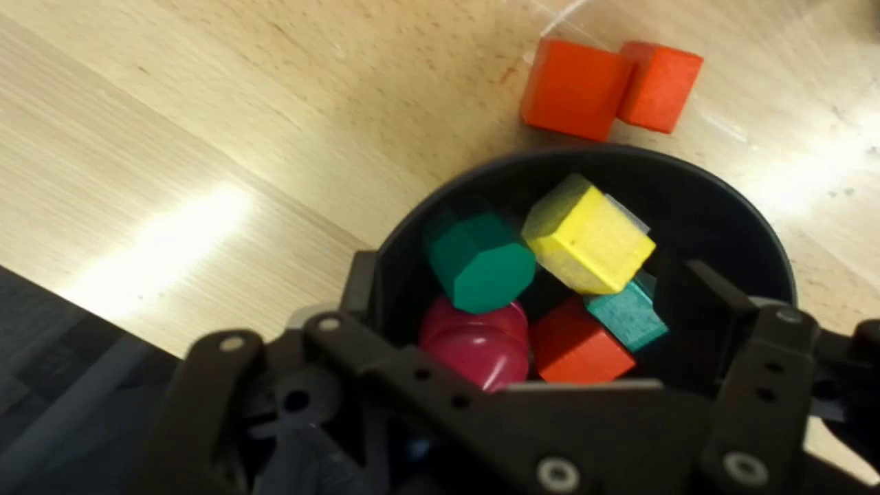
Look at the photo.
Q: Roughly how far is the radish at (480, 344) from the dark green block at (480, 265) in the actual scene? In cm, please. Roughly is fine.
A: 4 cm
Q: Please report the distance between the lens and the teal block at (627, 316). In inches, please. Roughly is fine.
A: 9 in
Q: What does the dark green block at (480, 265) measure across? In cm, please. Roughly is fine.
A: 4 cm
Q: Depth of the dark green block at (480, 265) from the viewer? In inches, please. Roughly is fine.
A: 8 in
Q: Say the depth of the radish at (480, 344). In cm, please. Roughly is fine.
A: 22 cm
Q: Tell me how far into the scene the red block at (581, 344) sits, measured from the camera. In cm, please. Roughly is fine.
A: 23 cm
